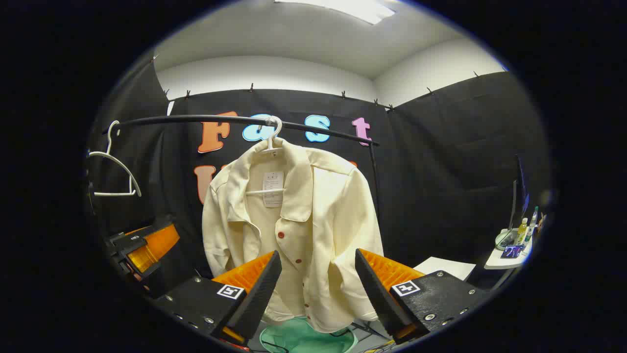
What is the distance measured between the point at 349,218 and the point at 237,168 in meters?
0.281

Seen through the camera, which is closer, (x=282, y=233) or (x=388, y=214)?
(x=282, y=233)

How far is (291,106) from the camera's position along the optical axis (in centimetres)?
110.8

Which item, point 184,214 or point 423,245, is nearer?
point 184,214

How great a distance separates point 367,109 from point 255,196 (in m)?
1.512

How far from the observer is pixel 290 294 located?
0.334 metres

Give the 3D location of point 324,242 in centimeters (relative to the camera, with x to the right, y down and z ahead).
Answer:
(1.8, 13.5, 27.8)

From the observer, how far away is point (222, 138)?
89.4cm

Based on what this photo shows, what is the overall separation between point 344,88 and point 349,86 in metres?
0.168

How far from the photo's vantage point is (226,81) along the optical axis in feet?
4.508

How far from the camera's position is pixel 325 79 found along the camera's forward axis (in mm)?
1984

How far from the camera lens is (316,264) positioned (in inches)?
10.67

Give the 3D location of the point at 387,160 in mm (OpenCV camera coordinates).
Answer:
(690, -216, 1355)

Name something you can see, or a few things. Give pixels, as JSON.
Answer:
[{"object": "white sheet", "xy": [447, 267]}, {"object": "small white table", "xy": [495, 262]}, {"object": "green laundry hamper", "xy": [303, 338]}]

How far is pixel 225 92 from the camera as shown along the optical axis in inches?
37.43

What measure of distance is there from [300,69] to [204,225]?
2518mm

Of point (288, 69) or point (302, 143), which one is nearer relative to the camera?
point (302, 143)

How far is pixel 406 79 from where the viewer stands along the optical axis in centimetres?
161.8
